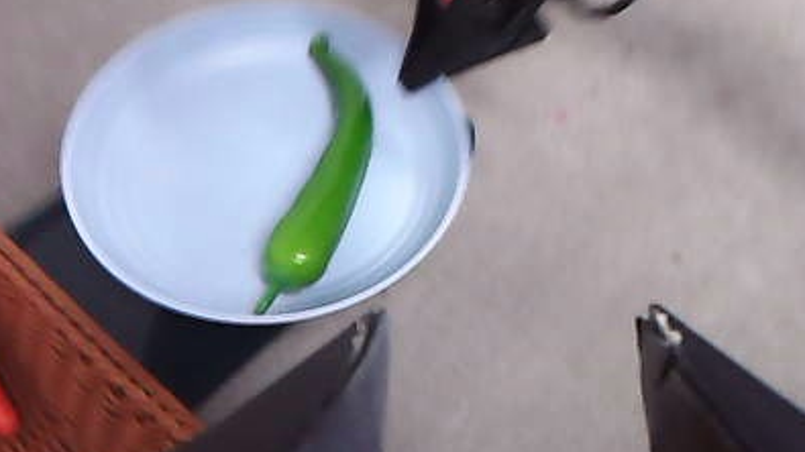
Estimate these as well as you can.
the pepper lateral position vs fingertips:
4.6 inches left
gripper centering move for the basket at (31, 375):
9.6 inches left and 7.8 inches down
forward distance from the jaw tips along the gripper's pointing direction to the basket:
11.1 inches
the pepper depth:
22.0 inches
